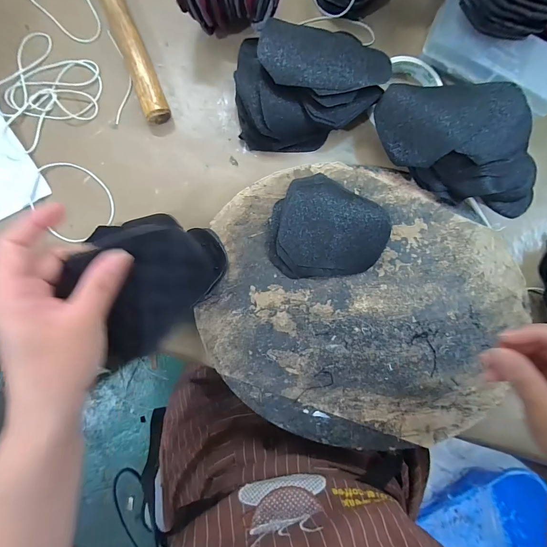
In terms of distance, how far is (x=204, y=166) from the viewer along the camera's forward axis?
321 millimetres

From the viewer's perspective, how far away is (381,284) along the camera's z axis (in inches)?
12.39

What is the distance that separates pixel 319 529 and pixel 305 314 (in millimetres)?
169

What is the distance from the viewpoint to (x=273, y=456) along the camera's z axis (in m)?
0.320

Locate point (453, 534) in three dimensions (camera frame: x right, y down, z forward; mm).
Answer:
(556, 805, 920)

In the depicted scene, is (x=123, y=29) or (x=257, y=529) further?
(x=123, y=29)

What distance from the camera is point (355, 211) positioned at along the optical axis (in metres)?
0.301

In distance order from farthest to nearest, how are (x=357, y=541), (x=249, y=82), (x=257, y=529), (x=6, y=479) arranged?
(x=249, y=82)
(x=257, y=529)
(x=357, y=541)
(x=6, y=479)

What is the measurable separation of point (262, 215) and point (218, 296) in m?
0.094

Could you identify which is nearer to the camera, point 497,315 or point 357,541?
point 357,541

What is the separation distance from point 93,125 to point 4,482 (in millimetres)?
310

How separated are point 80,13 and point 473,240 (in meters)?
0.485

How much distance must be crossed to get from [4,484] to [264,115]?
346mm

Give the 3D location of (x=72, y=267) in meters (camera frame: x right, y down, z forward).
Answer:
(-0.137, -0.004, 0.204)

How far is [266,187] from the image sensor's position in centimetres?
31.1

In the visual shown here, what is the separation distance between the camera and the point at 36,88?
30.5 cm

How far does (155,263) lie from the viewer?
0.738ft

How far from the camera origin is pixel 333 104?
29.7cm

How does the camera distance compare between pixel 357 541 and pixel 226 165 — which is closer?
pixel 357 541

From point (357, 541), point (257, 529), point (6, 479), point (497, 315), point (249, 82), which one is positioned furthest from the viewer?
point (497, 315)

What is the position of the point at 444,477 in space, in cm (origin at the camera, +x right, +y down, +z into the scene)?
(51.2, 61.2, 89.5)

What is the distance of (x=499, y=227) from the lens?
0.348 m

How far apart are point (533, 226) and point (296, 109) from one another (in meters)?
0.311
